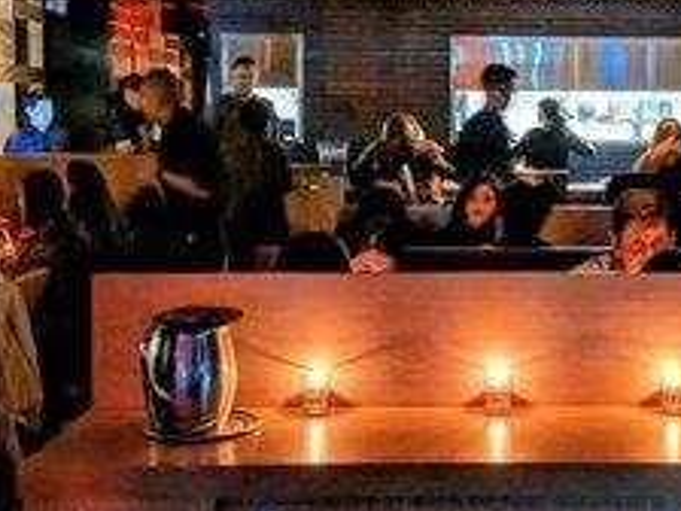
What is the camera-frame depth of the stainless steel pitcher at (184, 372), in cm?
247.9
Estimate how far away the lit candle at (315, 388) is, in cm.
267.8
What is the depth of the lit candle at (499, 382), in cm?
268.7
